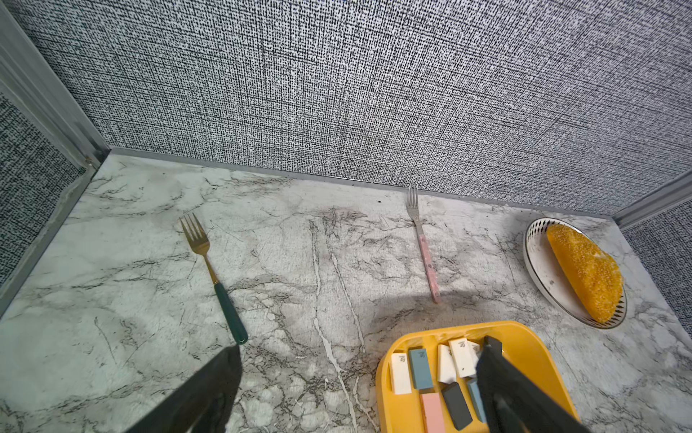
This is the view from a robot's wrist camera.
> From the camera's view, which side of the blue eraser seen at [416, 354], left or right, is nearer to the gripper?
left
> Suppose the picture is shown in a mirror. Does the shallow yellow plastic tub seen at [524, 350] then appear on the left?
yes
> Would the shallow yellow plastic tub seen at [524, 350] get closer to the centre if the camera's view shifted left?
no
